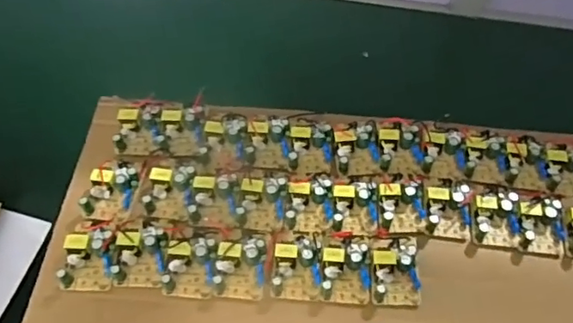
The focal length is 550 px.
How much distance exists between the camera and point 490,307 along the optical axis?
1.457 ft

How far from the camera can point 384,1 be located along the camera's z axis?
83.8cm

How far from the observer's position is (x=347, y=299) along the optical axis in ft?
1.27

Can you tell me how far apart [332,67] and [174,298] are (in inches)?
22.85

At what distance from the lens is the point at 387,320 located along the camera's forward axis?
0.47 metres

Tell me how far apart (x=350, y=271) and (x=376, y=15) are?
1.819 feet

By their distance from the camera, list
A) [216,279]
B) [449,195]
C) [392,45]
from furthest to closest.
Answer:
[392,45]
[449,195]
[216,279]

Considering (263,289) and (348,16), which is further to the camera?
(348,16)

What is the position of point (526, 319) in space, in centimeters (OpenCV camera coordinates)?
(19.2, 12.7, 42.9)

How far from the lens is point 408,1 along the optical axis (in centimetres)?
81.7

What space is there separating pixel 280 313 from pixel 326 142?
143 mm

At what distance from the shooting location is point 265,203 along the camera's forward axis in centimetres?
42.6

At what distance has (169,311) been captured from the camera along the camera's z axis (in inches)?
15.36

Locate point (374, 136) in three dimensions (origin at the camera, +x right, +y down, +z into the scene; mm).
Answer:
(73, -21, 452)

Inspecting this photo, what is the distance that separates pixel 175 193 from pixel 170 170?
0.02 meters

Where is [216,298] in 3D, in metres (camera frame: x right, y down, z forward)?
(-0.049, 0.096, 0.391)

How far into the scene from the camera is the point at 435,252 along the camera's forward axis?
0.47 metres

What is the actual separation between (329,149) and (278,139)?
0.04m

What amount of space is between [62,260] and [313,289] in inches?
7.03

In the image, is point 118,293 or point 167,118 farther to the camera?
point 167,118

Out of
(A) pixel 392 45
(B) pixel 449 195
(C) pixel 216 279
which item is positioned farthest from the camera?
(A) pixel 392 45

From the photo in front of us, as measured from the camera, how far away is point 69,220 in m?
0.43
